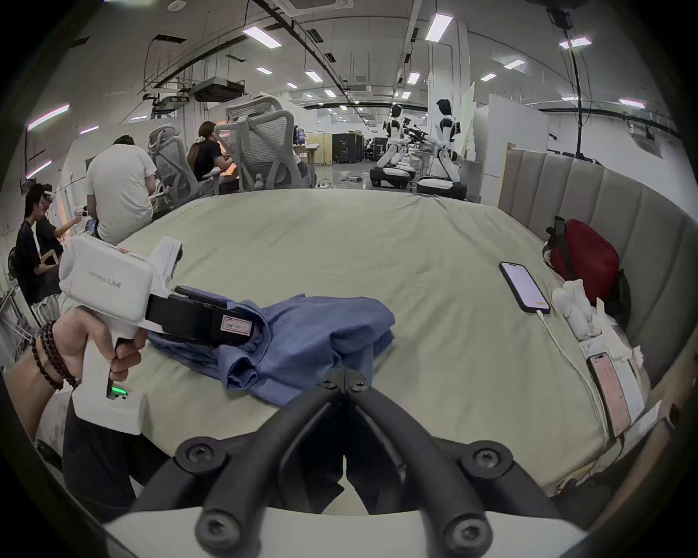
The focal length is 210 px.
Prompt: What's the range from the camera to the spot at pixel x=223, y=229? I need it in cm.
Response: About 58.5 centimeters from the camera.

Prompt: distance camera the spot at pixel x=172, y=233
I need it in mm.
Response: Approximately 606 millimeters.

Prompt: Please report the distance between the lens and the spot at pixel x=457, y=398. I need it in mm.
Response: 181 millimeters or so.

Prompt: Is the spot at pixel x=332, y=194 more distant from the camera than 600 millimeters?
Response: Yes

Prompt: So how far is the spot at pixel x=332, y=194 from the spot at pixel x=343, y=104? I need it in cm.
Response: approx 704.3 centimeters

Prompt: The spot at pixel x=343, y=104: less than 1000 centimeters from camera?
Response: Yes

